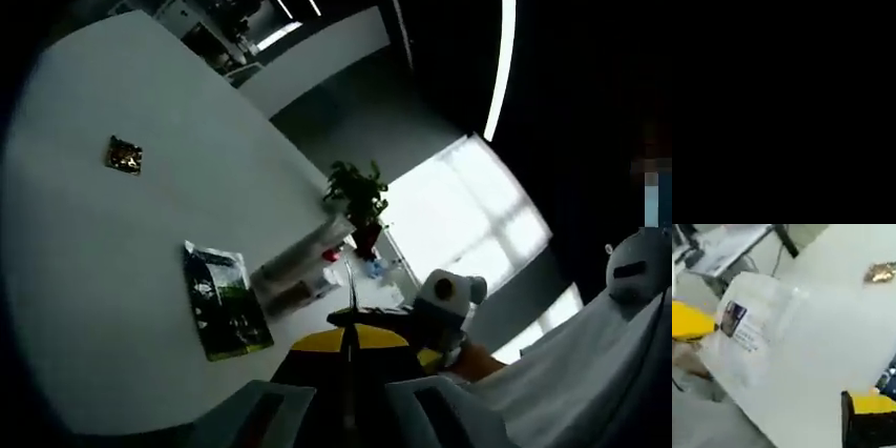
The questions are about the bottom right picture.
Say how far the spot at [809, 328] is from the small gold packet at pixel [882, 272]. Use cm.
17.3 cm
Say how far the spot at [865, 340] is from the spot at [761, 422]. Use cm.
18.5 cm
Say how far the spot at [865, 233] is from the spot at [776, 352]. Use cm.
38.6 cm
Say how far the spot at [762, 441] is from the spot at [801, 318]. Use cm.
24.1 cm
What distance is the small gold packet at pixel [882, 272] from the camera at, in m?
0.416 m
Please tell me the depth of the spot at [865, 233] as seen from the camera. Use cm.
55.9 cm
